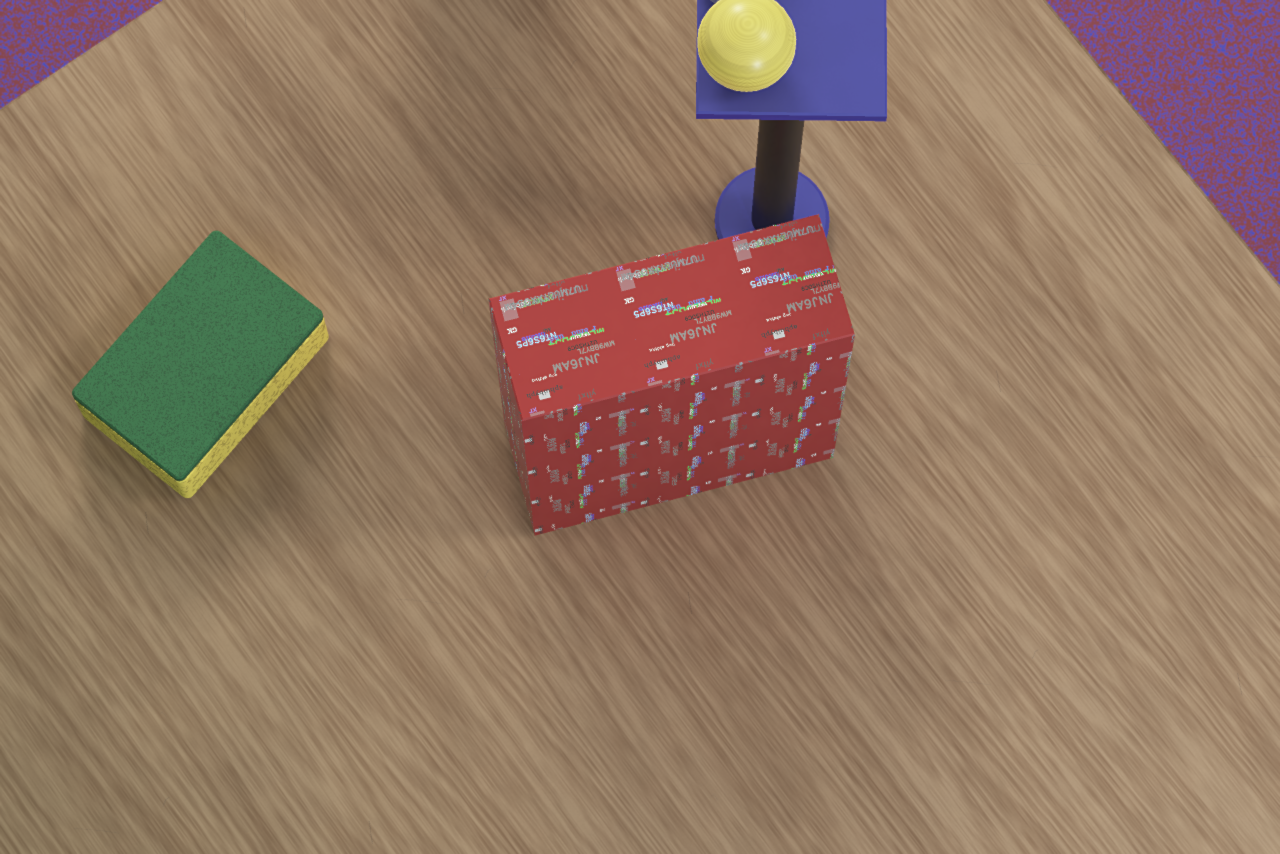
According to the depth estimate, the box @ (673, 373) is 6 feet from the camera.
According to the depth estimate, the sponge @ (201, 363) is 6 feet from the camera.
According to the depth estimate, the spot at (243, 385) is 6 feet from the camera.
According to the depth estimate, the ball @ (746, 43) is 5 feet from the camera.
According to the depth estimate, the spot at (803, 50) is 5 feet from the camera.
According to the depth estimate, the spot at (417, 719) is 6 feet from the camera.
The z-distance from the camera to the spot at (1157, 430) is 6 feet.
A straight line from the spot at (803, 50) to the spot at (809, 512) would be 1 foot long.
